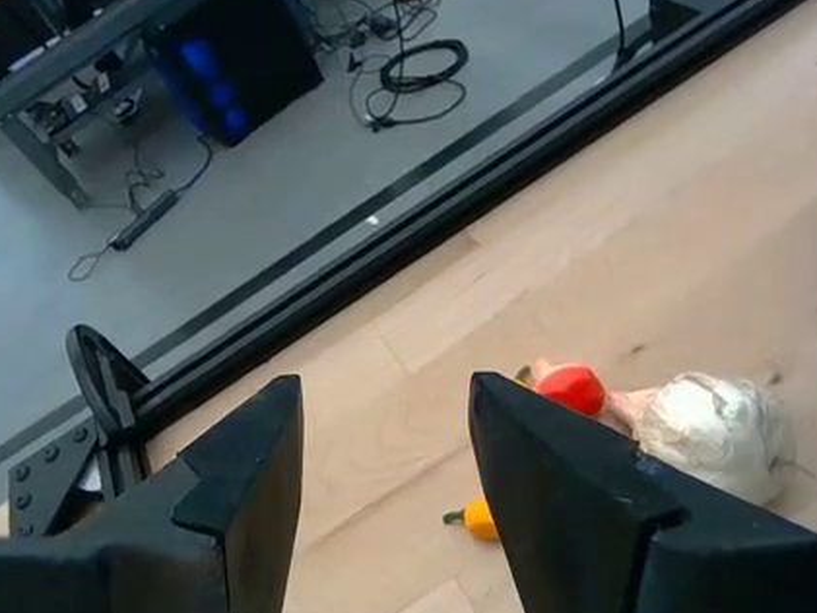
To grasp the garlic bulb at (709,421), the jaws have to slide right.
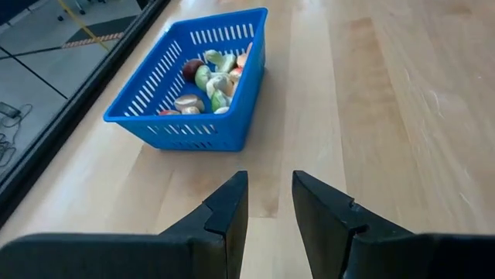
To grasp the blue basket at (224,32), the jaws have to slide left.
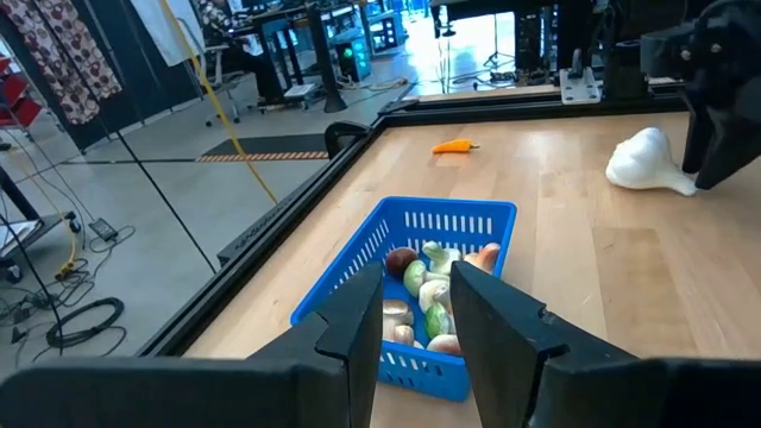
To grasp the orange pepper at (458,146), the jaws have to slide right.
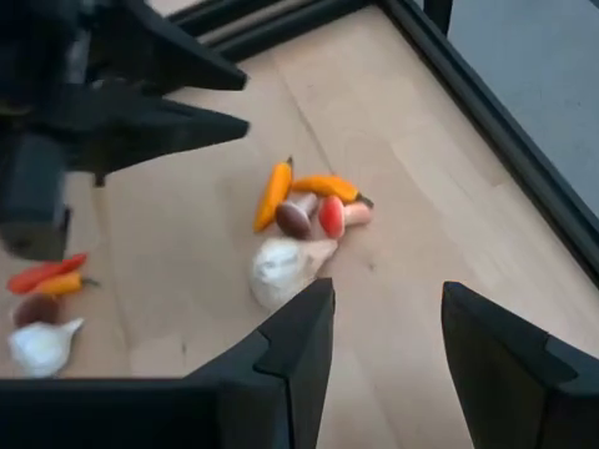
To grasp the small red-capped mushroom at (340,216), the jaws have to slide left.
